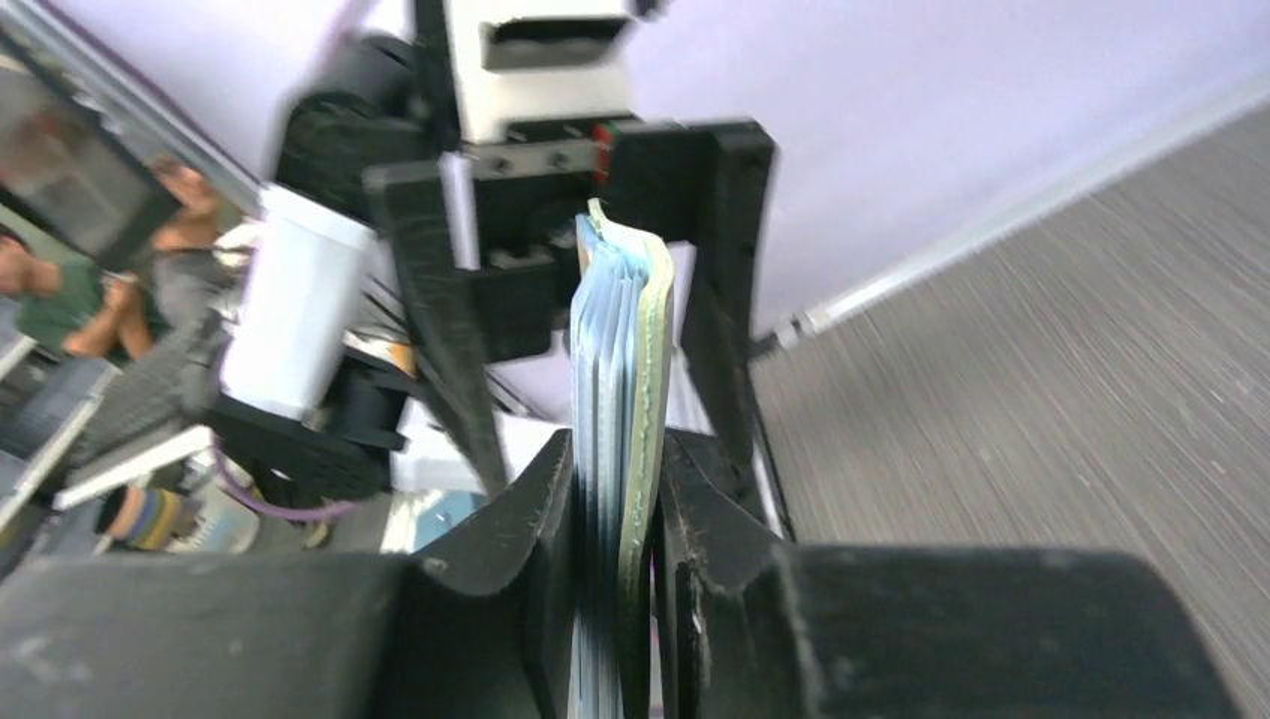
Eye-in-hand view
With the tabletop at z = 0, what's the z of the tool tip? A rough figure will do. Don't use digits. Forty centimetres.
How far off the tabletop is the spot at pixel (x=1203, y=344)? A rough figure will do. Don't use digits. Zero centimetres.
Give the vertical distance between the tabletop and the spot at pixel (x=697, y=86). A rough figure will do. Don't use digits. Twenty-seven centimetres.
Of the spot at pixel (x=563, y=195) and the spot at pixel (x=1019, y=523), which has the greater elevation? The spot at pixel (x=563, y=195).
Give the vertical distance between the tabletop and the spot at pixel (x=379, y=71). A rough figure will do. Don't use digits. Forty-eight centimetres.
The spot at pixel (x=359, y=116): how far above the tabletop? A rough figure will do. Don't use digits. Forty-seven centimetres.
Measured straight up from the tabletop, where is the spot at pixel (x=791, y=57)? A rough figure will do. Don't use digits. Twenty-four centimetres.
